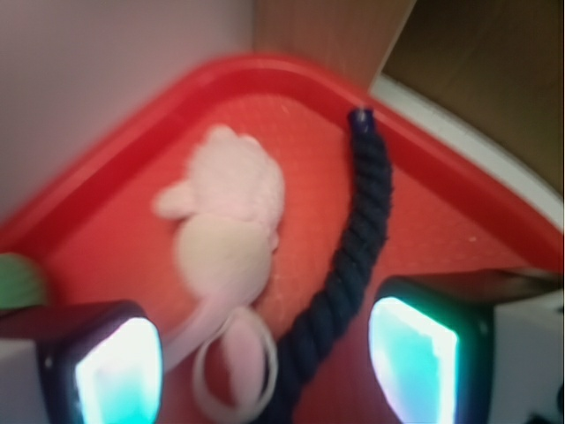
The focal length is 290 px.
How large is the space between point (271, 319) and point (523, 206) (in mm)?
125

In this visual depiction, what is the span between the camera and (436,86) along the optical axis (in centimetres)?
16.3

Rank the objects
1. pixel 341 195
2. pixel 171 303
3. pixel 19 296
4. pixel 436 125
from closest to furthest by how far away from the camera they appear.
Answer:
pixel 19 296 → pixel 171 303 → pixel 341 195 → pixel 436 125

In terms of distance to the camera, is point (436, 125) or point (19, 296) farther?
point (436, 125)

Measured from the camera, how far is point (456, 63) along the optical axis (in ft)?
0.48

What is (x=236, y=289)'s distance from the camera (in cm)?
9.4

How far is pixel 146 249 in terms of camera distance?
12.7 cm

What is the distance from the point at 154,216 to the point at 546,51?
19.6 cm

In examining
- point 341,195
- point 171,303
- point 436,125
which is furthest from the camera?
point 436,125

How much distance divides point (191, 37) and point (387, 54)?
3.71 inches

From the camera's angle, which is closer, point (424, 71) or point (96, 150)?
point (96, 150)

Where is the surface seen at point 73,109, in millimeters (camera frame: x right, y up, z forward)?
(-83, 45, 118)

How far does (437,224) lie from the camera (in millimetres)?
137

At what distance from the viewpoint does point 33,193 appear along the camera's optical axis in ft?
0.40

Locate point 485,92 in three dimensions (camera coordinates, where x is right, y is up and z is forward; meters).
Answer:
(0.118, 0.067, 0.147)

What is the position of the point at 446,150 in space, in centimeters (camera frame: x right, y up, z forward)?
(8.4, 3.1, 13.4)

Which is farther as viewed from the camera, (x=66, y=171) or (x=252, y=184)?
(x=66, y=171)

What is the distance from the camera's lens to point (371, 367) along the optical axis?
0.11m

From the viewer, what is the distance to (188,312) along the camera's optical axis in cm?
11.8

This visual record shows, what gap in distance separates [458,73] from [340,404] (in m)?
0.17

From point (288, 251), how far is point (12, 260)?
0.11m

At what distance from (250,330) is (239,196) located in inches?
1.80

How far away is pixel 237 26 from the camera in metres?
0.15
